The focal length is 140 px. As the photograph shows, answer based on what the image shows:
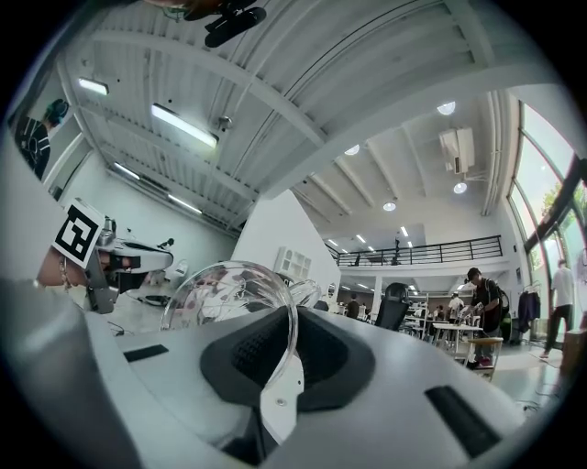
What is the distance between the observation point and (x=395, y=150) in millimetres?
3976

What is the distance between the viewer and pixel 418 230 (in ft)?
17.697

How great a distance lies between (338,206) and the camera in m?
7.872

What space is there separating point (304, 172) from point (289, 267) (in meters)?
2.451

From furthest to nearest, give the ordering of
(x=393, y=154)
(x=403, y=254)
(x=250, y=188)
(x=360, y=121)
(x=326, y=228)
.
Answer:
(x=326, y=228) > (x=403, y=254) > (x=393, y=154) > (x=250, y=188) > (x=360, y=121)

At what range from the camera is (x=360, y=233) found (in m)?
7.426

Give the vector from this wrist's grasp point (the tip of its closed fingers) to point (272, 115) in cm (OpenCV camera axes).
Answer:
(-24.1, -150.2, 119.5)

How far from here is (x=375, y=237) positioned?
7.301m

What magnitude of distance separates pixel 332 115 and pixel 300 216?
3.160 meters

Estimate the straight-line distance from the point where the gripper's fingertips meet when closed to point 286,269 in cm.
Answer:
347.2

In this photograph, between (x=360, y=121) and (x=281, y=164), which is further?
(x=281, y=164)

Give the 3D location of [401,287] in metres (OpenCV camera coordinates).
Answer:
(1.009, 0.462, 1.062)

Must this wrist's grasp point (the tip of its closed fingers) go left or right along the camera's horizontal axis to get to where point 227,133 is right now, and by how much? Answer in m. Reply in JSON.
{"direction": "left", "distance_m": 0.863}

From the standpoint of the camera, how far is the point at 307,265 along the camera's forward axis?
12.846 ft

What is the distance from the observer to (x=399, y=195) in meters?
5.727

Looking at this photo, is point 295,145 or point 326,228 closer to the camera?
point 295,145

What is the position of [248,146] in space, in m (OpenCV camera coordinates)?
(-0.691, -1.392, 1.795)

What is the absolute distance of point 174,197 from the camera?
3.494m

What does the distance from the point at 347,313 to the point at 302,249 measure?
8.515 ft

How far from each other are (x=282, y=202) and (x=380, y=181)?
5.055 metres

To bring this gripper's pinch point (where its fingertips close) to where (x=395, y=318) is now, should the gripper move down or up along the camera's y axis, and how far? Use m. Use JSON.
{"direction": "down", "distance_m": 0.737}

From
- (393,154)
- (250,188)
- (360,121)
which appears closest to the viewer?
(360,121)

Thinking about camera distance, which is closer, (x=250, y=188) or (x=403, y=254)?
(x=250, y=188)

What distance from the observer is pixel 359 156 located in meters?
4.925

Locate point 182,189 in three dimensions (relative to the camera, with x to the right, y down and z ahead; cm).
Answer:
(-330.7, -145.2, 328.8)

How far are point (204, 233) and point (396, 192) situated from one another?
28.138 feet

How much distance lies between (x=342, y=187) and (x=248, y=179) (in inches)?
222.74
